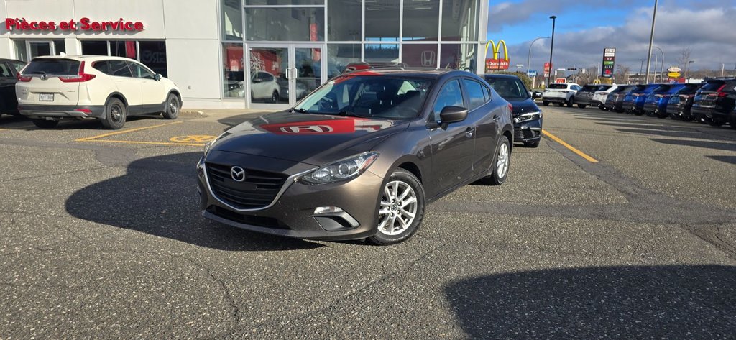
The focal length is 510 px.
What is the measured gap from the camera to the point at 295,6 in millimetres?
18453

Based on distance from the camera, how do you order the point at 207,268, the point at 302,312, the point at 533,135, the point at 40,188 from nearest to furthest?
the point at 302,312
the point at 207,268
the point at 40,188
the point at 533,135

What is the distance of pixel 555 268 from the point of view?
368 centimetres

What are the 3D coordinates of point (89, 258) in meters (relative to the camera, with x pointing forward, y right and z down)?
(3.71, -2.03, 0.65)

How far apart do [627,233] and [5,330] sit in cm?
463

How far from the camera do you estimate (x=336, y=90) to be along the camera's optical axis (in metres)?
5.44

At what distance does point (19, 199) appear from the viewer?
208 inches

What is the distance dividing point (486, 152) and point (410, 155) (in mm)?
1895

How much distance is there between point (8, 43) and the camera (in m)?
19.0

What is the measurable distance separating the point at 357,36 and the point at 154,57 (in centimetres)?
750

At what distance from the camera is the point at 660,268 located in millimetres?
3723

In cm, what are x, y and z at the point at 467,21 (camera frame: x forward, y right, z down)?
(1819, 357, -533)

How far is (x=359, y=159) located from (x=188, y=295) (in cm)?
149

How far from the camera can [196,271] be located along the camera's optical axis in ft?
11.5

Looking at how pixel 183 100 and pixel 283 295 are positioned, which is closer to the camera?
pixel 283 295

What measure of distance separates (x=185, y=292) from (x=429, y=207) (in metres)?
2.75

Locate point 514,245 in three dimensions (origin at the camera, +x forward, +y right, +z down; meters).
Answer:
(4.14, 1.20, 0.62)

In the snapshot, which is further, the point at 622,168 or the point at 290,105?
the point at 290,105

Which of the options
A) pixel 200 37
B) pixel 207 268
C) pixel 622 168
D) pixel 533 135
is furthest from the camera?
pixel 200 37

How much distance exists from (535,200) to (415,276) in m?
2.70

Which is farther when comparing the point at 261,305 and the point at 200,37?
the point at 200,37

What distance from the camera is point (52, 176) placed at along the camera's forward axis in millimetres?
6344

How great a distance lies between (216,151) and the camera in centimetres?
408
